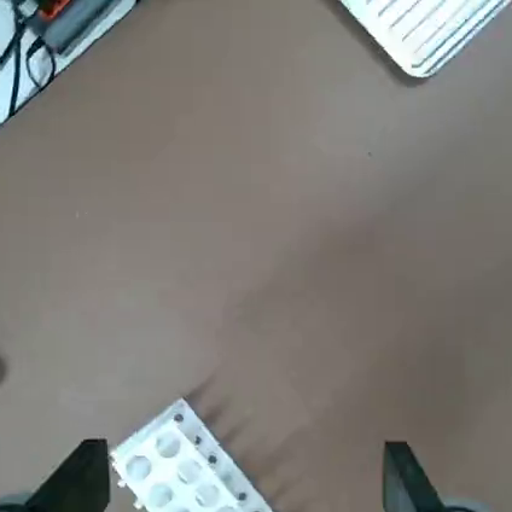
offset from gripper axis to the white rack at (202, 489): Left: 6.4 centimetres, then down: 16.8 centimetres
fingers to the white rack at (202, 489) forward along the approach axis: 26.7 centimetres
